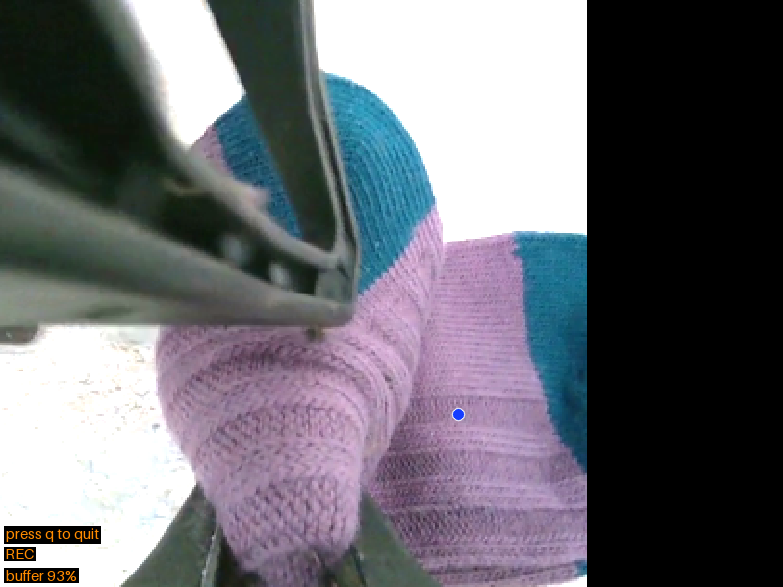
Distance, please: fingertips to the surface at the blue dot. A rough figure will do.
0.05 metres
